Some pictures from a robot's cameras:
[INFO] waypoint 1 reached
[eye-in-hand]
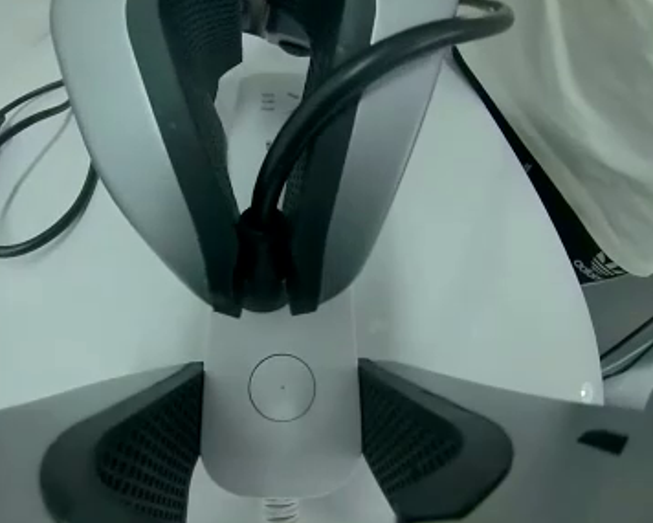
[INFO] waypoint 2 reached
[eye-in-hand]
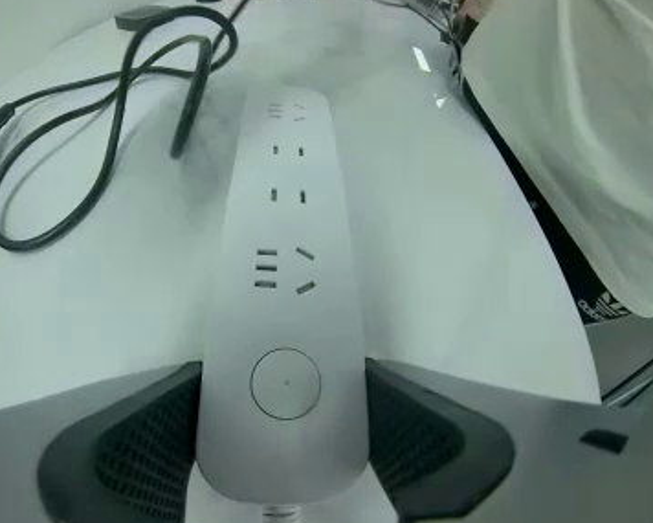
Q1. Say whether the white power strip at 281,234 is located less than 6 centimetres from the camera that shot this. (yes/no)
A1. no

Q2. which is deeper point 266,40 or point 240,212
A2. point 266,40

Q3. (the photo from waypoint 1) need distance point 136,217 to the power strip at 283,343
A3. 5.5 centimetres

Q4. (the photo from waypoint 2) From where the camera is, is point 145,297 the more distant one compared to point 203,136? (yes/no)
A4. no

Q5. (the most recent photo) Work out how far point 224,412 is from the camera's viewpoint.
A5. 9.0 centimetres

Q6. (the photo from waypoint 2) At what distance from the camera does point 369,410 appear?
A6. 10.3 centimetres

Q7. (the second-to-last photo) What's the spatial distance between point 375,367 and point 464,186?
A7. 15.9 centimetres

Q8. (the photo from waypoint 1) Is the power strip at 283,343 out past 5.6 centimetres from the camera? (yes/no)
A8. yes

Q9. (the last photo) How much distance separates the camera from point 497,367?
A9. 13.3 centimetres

